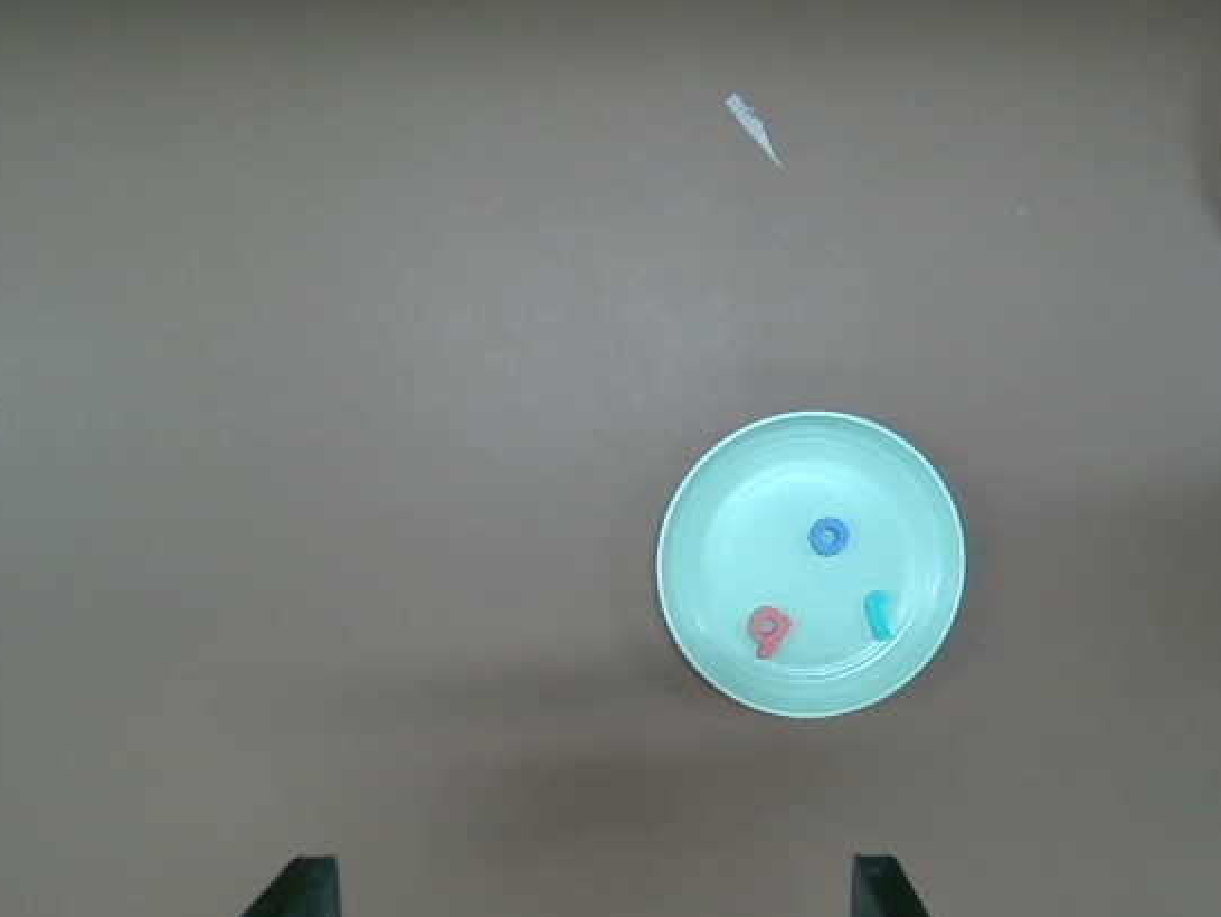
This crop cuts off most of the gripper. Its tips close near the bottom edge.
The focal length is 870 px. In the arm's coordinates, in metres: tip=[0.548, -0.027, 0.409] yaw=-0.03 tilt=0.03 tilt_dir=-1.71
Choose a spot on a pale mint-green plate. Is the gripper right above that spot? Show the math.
Pale mint-green plate: at (739, 553)
Where the gripper would land: (640, 567)
Gap right in the picture ≈ 0.065 m
Gap up in the picture ≈ 0.008 m
Picture right, in the arm's axes = (cos(yaw), sin(yaw)) = (cos(-0.03), sin(-0.03)) = (1.000, -0.030)
Picture up, in the arm's axes = (-sin(yaw), cos(yaw)) = (0.030, 1.000)
Move = gap right × picture right + gap up × picture up = 0.065 × (1.000, -0.030) + 0.008 × (0.030, 1.000) = (0.065, 0.006) m
New position = tip + move = (0.548, -0.027) + (0.065, 0.006) = (0.613, -0.021) m
Length of the move = √(0.065² + 0.006²) = 0.065 m
Lined up (within 0.02 m)? 0.065 ≥ 0.02, so no
